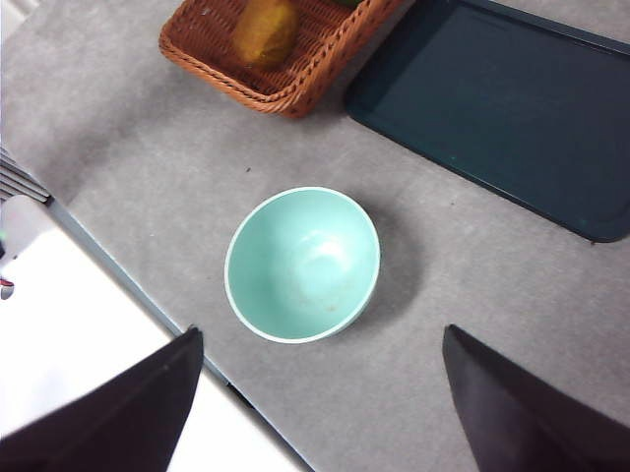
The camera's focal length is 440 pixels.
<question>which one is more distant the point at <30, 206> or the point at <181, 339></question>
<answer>The point at <30, 206> is deeper.</answer>
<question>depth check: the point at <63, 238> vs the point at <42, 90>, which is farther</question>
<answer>The point at <42, 90> is farther.</answer>
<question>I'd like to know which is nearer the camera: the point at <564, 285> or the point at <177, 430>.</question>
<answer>Pretty sure it's the point at <177, 430>.</answer>
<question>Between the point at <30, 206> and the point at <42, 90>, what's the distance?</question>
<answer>174 millimetres</answer>
